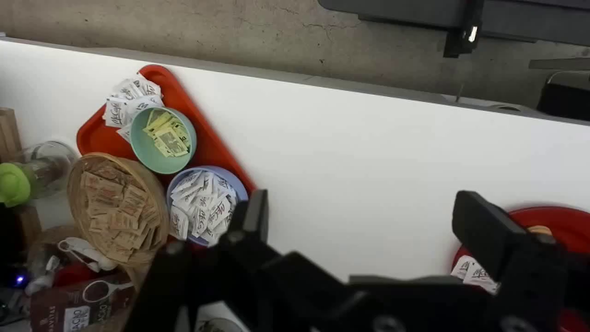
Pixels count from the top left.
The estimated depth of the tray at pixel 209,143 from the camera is 0.631 m.
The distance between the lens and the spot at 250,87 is 0.585 m.
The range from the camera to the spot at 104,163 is 0.635 m.
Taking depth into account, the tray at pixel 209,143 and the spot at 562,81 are 1.196 m apart.
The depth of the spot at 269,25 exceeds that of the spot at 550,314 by 1.237 m.
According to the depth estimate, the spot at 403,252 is 0.610 m from the camera.
